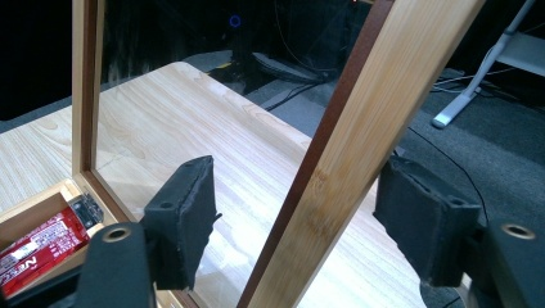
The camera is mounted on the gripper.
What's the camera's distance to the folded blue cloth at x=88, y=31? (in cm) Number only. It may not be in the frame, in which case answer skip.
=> skip
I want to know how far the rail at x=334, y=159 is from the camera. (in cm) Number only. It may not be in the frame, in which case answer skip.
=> 9.3
